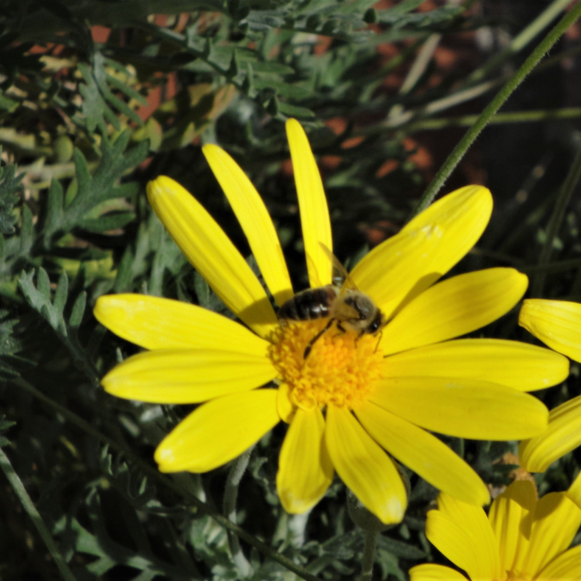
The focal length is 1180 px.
Q1. From the camera's point of view, is the flower disc floret located at (325, 363) more than 0.08 m away? Yes or no?
A1. Yes

Q2. Give the depth of the yellow petal located at (482, 363) relative to the camera. Measure in m. A rough figure will do.
A2. 0.14

Q3. Compared with the honey bee located at (334, 305), is the spot at (13, 130) closer to the camera? Yes or no?
A3. No

Q4. At what distance from the camera does the spot at (265, 357) appear in m? A rough figure will do.
A4. 0.15

Q5. distance from camera to the spot at (561, 323) in m? A rough figure will do.
A5. 0.14

